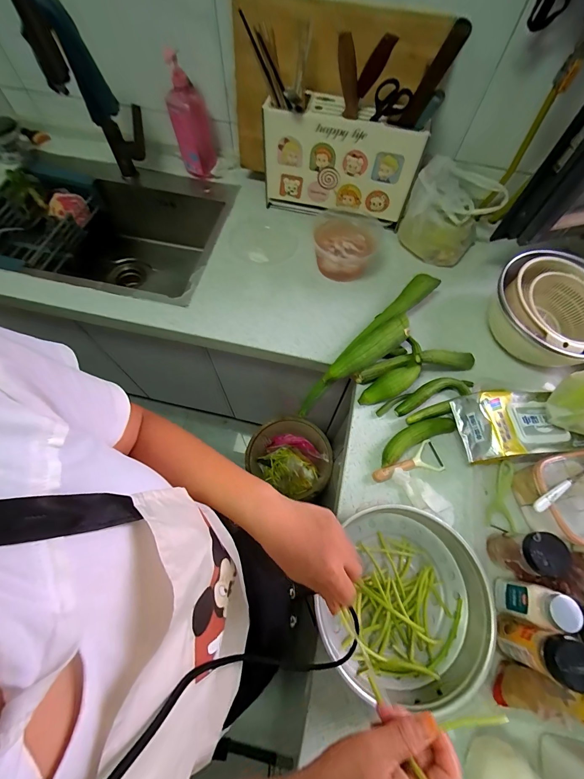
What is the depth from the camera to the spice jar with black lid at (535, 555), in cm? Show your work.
Opposite edges: (486, 544), (572, 560)
Actual span parallel to the image plane ≈ 13.6 cm
Span in the image = √((572 - 486)² + (560 - 544)²) = 87 px
Focal length ≈ 320 px
Depth = focal length × actual span / span in the image = 320 × 13.6 / 87 = 50.0 cm
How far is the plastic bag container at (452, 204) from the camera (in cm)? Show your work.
Opposite edges: (478, 173), (418, 258)
Actual span parallel to the image plane ≈ 25.1 cm
Span in the image = √((478 - 418)² + (258 - 173)²) = 104 px
Depth = focal length × actual span / span in the image = 320 × 25.1 / 104 = 77.2 cm
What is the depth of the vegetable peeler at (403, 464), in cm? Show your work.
Opposite edges: (371, 476), (430, 442)
Actual span parallel to the image plane ≈ 12.7 cm
Span in the image = √((430 - 371)² + (476 - 442)²) = 68 px
Depth = focal length × actual span / span in the image = 320 × 12.7 / 68 = 59.8 cm
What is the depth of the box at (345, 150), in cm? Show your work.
Opposite edges: (263, 136), (429, 136)
Actual span parallel to the image plane ≈ 40.4 cm
Span in the image = 429 - 263 = 166 px
Depth = focal length × actual span / span in the image = 320 × 40.4 / 166 = 77.9 cm
